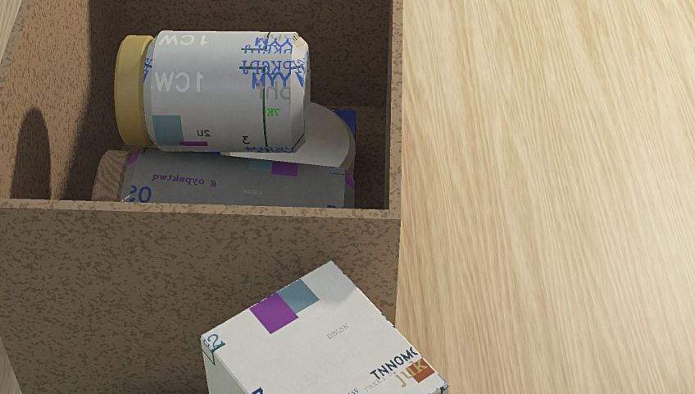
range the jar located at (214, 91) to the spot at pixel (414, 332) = 23 centimetres
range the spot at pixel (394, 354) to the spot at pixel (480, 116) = 41 centimetres
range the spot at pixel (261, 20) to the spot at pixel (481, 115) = 18 centimetres
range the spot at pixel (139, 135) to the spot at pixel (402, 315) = 23 centimetres
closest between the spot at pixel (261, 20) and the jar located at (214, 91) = The jar located at (214, 91)
